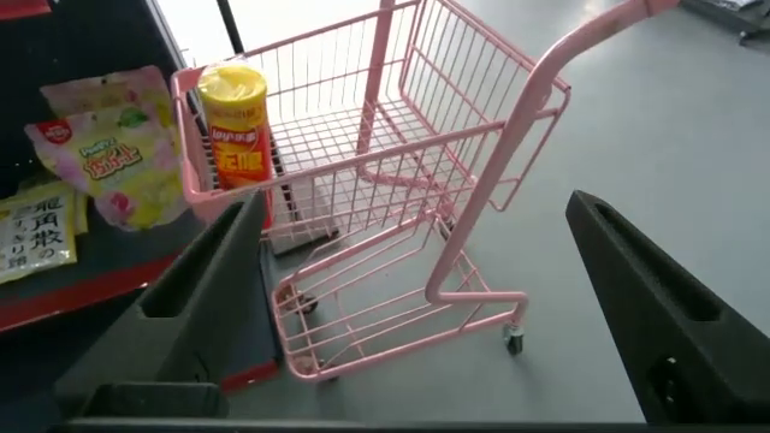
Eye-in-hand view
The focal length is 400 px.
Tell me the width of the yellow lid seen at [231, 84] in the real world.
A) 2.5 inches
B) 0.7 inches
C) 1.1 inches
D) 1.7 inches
A)

